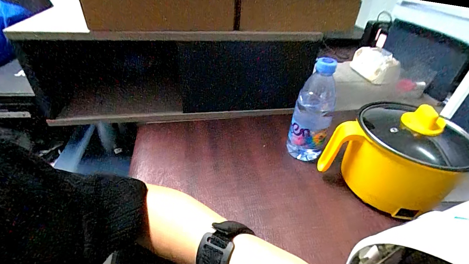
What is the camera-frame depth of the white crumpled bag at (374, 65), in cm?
80.7
